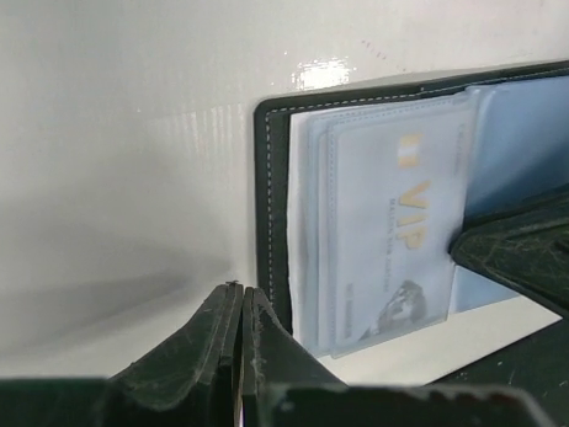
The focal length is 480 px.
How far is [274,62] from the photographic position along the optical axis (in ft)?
0.459

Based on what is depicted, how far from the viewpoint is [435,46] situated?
166 millimetres

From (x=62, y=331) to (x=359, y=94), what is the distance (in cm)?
11.9

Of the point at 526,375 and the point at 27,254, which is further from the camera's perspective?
the point at 526,375

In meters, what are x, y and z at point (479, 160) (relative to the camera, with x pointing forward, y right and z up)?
(0.188, 0.074, 0.020)

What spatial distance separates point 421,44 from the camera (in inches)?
6.41

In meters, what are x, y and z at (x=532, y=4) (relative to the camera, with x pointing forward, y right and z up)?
(0.180, 0.089, 0.075)

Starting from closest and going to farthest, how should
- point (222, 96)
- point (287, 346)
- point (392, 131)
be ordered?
point (287, 346)
point (222, 96)
point (392, 131)

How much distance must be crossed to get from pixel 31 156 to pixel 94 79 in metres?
0.025

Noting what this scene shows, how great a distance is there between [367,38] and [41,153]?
10.0 cm

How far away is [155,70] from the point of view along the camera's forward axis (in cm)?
12.5

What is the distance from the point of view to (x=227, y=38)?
0.130 m

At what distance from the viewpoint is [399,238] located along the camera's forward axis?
0.183 meters

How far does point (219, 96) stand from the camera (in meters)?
0.136

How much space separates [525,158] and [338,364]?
0.385 ft

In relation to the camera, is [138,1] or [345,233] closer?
[138,1]

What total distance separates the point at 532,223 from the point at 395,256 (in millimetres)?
49

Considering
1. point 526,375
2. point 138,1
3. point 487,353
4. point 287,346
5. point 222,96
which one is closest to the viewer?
point 287,346

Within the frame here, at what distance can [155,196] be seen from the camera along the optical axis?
0.139 m

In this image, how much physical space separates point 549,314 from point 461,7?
20.9 centimetres

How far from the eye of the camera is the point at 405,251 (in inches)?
7.40

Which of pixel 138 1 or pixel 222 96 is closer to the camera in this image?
pixel 138 1

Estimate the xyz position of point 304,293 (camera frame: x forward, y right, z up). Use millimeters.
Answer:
(176, 7, -29)
